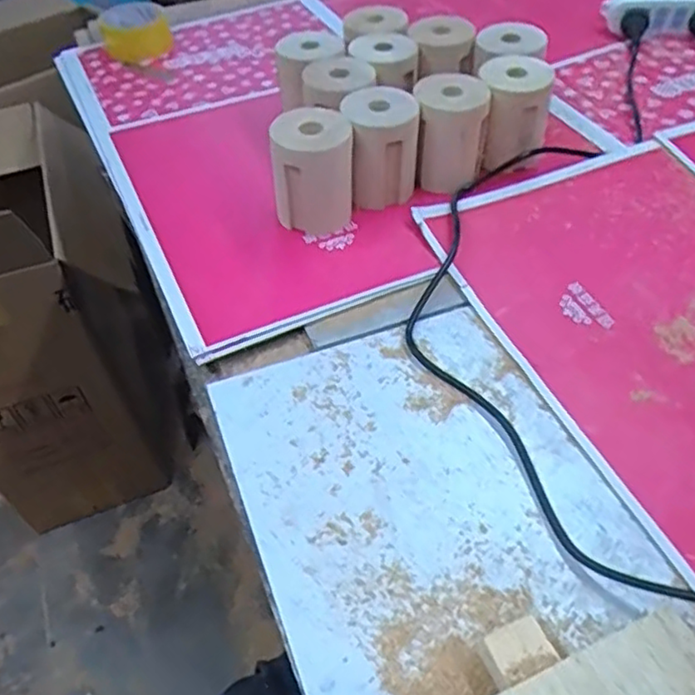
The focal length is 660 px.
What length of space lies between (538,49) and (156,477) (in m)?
1.011

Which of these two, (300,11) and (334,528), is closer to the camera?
(334,528)

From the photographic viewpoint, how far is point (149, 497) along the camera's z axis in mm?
1310

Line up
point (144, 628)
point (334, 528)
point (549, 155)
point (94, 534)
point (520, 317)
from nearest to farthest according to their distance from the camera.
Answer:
point (334, 528)
point (520, 317)
point (549, 155)
point (144, 628)
point (94, 534)

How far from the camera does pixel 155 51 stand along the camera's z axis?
0.963 metres

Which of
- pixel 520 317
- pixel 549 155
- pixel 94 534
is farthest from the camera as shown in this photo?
pixel 94 534

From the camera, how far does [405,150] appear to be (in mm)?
658

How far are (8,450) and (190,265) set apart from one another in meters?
0.653

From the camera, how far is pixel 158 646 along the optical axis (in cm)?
112.4

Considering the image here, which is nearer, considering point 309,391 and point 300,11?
point 309,391

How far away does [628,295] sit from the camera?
2.030ft

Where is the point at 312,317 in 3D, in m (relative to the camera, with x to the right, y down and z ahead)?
(-0.032, -0.028, 0.614)

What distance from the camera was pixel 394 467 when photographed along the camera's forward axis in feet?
1.659

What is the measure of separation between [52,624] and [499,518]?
38.62 inches

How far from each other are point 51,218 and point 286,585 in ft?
2.198

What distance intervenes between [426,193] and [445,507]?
1.220ft

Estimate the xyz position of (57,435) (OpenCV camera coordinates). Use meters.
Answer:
(-0.488, 0.148, 1.118)

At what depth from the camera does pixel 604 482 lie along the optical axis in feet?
1.633

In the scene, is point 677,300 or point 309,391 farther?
point 677,300

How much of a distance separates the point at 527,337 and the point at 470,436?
0.393 ft

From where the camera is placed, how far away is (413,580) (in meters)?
0.447

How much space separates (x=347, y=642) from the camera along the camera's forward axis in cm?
42.1

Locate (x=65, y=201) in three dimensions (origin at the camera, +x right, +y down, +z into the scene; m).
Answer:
(-0.395, -0.204, 0.929)
